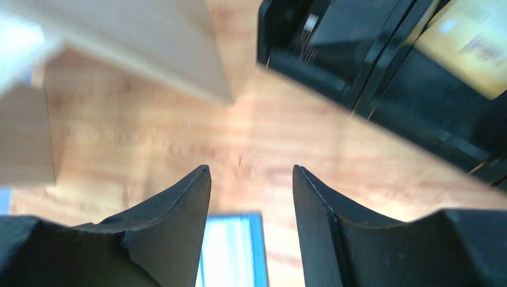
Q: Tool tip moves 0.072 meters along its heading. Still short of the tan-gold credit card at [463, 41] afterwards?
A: yes
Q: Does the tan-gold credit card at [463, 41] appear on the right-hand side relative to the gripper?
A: yes
